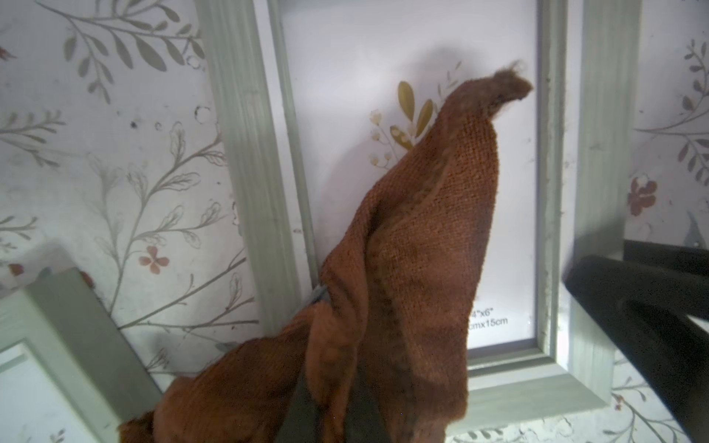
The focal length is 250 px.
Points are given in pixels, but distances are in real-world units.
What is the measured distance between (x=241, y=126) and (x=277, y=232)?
0.127 ft

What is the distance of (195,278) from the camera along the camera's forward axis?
0.353 feet

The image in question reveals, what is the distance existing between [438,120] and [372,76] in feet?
0.095

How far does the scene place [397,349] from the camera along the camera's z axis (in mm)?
90

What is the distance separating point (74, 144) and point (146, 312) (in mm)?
70

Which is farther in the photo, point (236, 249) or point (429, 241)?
point (236, 249)

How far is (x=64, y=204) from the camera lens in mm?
101

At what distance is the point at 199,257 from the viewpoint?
10.6 cm

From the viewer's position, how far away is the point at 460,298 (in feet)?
0.293

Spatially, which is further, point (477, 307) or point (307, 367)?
point (477, 307)

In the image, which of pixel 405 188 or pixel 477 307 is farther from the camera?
pixel 477 307

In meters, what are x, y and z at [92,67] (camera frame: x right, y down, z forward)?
(-0.093, -0.054, 0.093)

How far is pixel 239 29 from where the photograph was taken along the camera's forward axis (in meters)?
0.084

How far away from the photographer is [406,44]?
0.090m

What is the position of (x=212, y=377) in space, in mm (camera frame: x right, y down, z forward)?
(-45, 53, 89)

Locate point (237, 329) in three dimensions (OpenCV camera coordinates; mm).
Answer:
(-45, 47, 113)

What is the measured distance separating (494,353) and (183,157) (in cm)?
15.8

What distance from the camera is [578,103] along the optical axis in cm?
9.0

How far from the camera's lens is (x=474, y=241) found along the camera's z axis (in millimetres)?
86

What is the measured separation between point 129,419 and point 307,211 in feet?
0.373

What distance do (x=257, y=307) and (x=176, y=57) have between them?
3.88 inches
